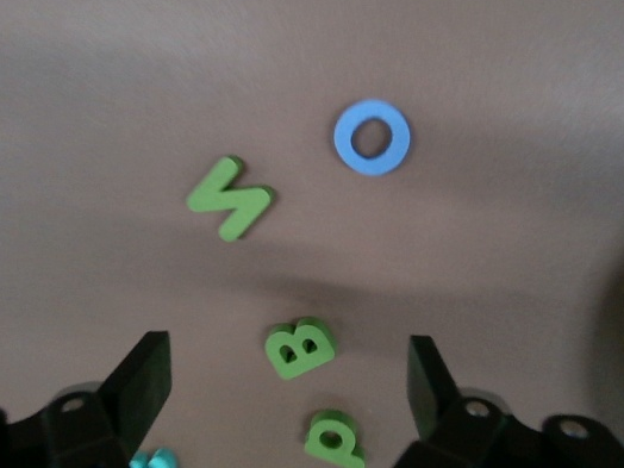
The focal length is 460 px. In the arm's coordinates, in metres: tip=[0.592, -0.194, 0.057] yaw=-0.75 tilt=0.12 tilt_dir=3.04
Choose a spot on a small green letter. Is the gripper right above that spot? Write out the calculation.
Small green letter: pixel (297, 349)
Going straight down, the gripper lands at: (310, 292)
Gap right in the image ≈ -0.006 m
Gap up in the image ≈ -0.027 m
Image right, in the arm's axes = (cos(yaw), sin(yaw)) = (cos(-0.75), sin(-0.75)) = (0.732, -0.682)
Image up, in the arm's axes = (-sin(yaw), cos(yaw)) = (0.682, 0.732)
Move = gap right × image right + gap up × image up = -0.006 × (0.732, -0.682) + (-0.027) × (0.682, 0.732) = (-0.023, -0.016) m
New position = tip + move = (0.592, -0.194) + (-0.023, -0.016) = (0.569, -0.210) m
Length of the move = √((-0.023)² + (-0.016)²) = 0.028 m
Lined up (within 0.02 m)? 0.028 ≥ 0.02, so no
